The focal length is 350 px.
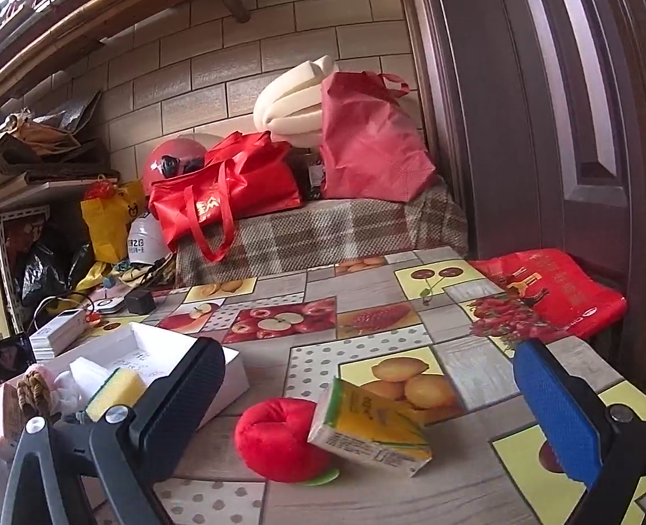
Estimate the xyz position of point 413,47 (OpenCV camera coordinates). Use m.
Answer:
(0.249, -0.633, 0.850)

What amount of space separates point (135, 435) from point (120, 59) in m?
1.56

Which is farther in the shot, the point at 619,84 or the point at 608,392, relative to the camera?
the point at 619,84

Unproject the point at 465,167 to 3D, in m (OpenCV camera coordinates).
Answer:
(0.336, -0.224, 0.752)

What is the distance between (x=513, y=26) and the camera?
0.61 metres

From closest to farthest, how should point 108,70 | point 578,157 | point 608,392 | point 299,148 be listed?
point 608,392, point 578,157, point 299,148, point 108,70

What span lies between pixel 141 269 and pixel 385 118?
820mm

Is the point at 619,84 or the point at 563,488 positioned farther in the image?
the point at 619,84

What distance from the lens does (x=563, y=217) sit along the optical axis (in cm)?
62.1

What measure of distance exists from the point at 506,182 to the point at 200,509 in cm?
82.8

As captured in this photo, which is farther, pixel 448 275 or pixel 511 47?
pixel 511 47

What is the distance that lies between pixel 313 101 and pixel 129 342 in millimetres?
691

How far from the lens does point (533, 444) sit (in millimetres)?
178

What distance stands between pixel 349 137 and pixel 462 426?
2.246 ft

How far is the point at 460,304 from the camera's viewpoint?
0.42m

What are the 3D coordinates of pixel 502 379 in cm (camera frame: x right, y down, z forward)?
(14.9, 10.3, 25.4)

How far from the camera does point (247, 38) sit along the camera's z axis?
3.403 feet

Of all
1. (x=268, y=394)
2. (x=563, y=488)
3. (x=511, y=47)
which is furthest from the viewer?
(x=511, y=47)

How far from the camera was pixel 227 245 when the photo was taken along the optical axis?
2.644ft

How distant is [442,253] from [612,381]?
1.496 ft

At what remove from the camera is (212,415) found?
0.29 meters

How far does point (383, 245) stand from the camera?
77.2cm

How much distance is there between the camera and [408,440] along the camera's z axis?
0.19m
